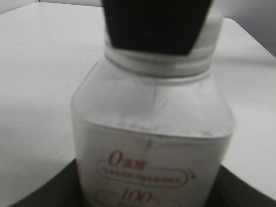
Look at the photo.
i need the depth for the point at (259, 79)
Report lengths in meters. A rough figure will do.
0.31 meters from the camera.
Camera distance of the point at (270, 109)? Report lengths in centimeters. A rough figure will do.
That's 25 centimeters.
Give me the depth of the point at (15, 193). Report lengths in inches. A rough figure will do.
6 inches.
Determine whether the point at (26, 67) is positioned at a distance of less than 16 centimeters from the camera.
No
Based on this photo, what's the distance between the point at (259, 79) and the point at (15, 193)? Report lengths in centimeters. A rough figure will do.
About 32 centimeters.
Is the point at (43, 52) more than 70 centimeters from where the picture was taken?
No
